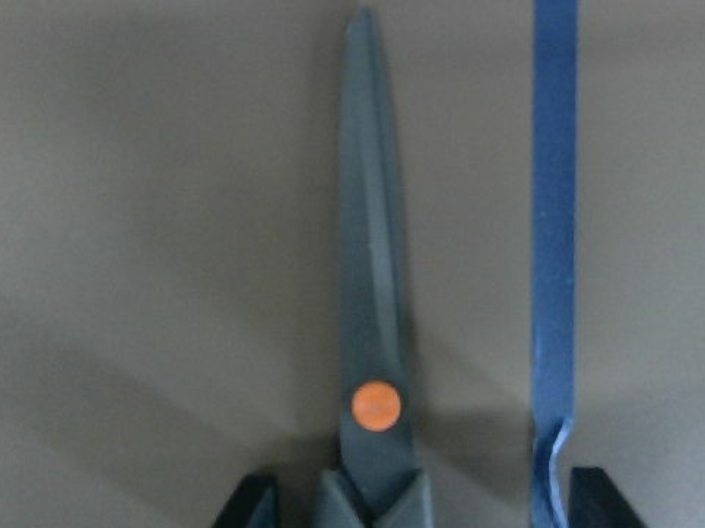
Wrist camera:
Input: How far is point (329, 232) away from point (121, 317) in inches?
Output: 1.8
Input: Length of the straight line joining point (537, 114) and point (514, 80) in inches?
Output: 0.4
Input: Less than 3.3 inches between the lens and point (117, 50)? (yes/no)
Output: No
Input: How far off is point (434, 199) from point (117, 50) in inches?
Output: 2.8
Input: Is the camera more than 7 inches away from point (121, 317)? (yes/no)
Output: No
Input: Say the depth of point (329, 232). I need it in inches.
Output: 5.7
